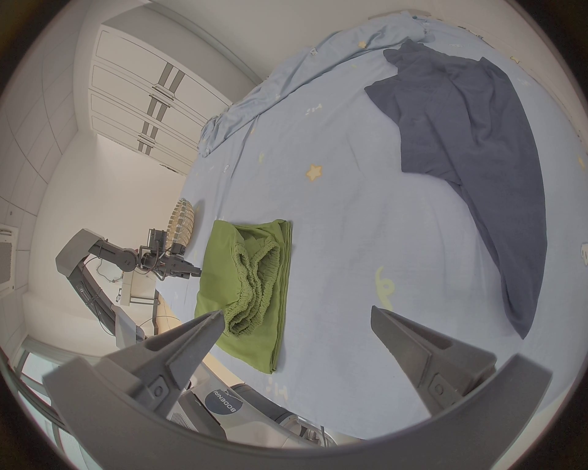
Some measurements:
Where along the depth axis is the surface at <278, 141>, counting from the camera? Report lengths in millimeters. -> about 407 millimeters
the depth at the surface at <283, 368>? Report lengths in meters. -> about 0.207 meters
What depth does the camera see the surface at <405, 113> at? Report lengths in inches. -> about 7.4 inches
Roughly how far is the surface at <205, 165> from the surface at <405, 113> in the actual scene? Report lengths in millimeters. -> about 1004 millimeters
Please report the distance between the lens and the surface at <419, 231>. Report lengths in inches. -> about 6.3 inches
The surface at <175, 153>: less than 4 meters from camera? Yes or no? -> yes
